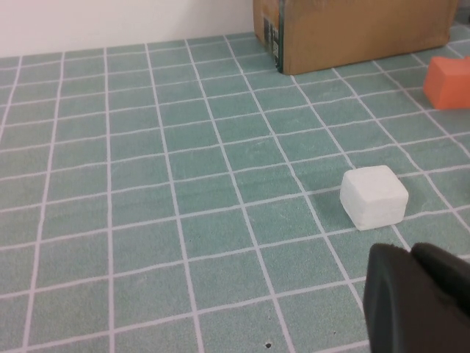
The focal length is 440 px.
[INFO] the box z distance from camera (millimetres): 467
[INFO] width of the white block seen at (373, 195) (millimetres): 46
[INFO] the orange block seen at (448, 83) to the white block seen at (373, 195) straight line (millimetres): 177
